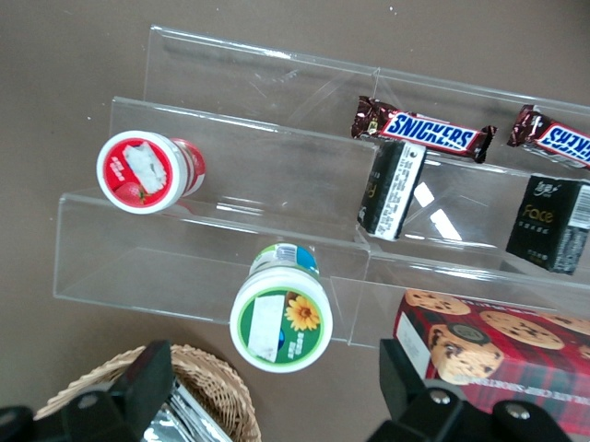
1. Not the length, the width: how wide is the red-lidded white canister at x=146, y=169?
A: 112 mm B: 51 mm
B
2. Depth to the red-lidded white canister at x=146, y=169, please.
A: 433 mm B: 229 mm C: 121 mm D: 819 mm
B
